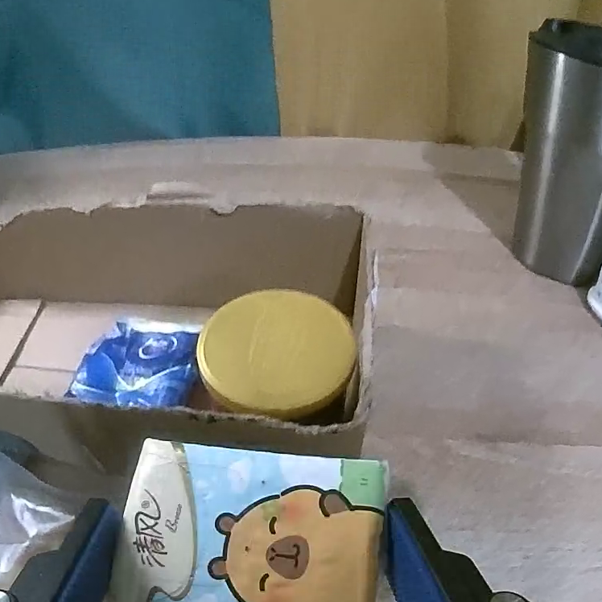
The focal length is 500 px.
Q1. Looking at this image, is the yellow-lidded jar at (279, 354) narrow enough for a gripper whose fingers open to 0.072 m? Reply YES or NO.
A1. YES

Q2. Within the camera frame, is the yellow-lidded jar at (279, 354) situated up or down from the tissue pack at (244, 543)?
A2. Up

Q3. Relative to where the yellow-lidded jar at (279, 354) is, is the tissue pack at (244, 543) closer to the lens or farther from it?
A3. Closer

